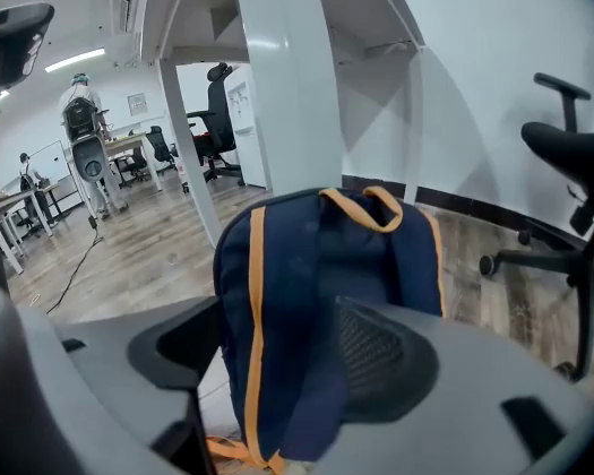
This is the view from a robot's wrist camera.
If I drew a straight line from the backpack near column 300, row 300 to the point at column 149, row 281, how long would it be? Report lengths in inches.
26.4 inches
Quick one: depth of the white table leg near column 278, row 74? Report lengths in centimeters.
8.9 centimeters
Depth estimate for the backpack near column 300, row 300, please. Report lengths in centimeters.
12.2 centimeters
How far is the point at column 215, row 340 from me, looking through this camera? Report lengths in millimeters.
81 millimeters
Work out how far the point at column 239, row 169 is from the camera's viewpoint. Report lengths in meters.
1.564 meters
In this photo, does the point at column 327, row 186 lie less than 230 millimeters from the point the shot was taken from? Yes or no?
yes
